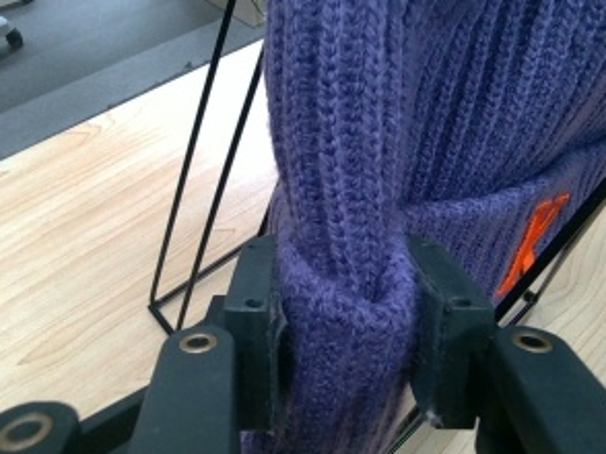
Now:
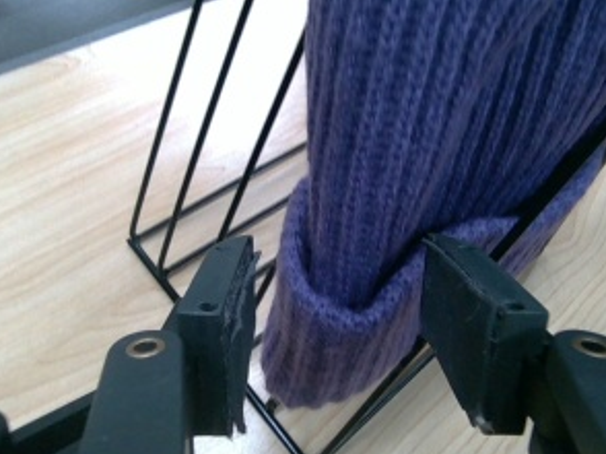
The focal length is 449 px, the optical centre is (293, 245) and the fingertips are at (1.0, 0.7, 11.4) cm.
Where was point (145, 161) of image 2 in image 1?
[165, 224]
